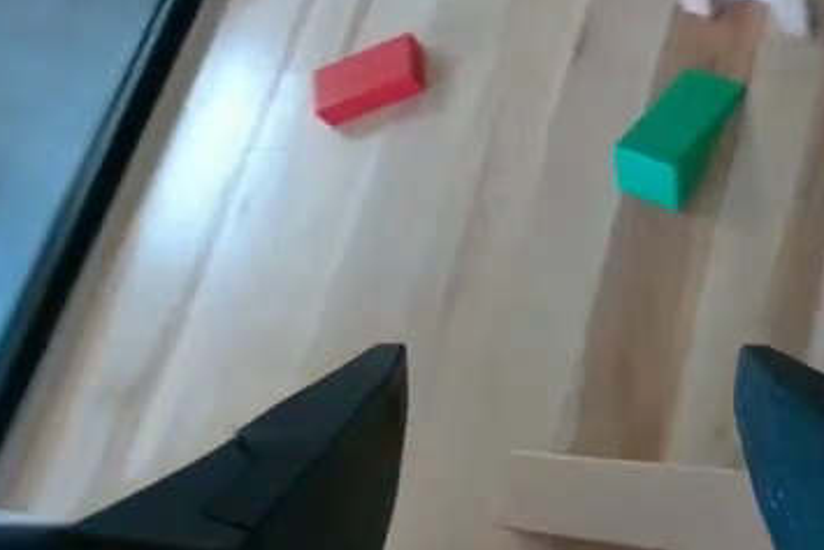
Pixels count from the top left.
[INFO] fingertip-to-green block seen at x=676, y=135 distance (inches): 8.7
